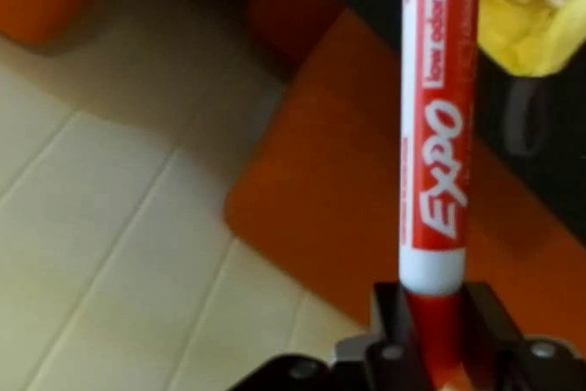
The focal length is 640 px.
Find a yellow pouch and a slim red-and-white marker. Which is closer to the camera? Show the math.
Yellow pouch: pixel (530, 35), depth ≈ 29.7 cm
Slim red-and-white marker: pixel (438, 200), depth ≈ 15.3 cm
Comparison: 15.3 < 29.7
Answer: slim red-and-white marker
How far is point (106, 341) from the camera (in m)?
0.434
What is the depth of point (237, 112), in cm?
63.3
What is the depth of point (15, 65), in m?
0.504
